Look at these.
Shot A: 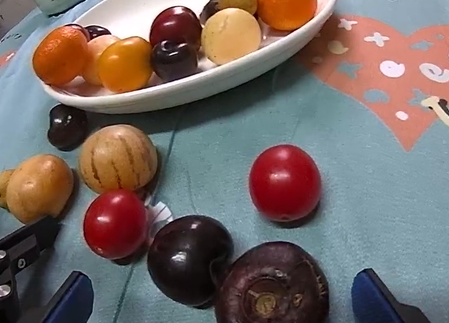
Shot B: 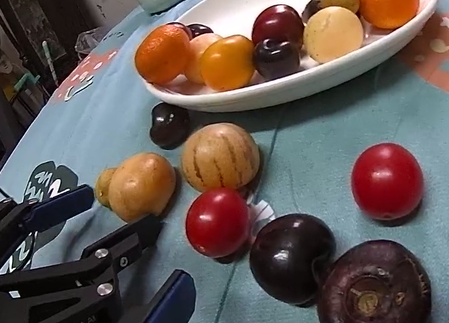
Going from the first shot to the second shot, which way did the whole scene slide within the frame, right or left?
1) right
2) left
1
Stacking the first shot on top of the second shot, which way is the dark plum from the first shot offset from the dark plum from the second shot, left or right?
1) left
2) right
1
